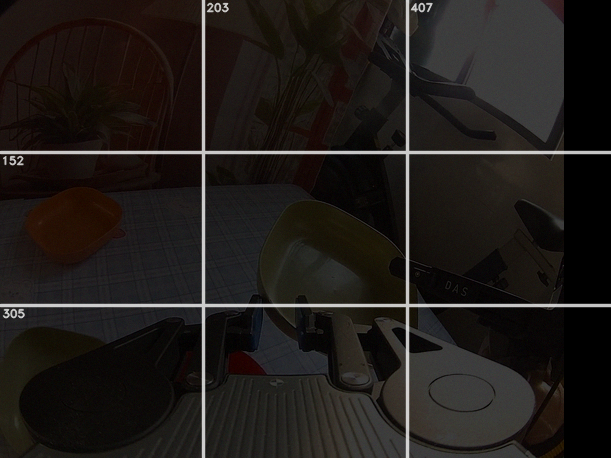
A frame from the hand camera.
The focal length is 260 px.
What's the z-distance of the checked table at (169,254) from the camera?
13.0 inches
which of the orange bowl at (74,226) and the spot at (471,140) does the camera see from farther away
the spot at (471,140)
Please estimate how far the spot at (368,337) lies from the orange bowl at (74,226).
15.1 inches
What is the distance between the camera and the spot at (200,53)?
15.2 inches
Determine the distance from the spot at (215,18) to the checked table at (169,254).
16.7 inches
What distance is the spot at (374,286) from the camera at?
8.2 inches
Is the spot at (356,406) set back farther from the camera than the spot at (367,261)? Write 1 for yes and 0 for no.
0
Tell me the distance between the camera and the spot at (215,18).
13.5 inches
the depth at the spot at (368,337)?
3.5 inches
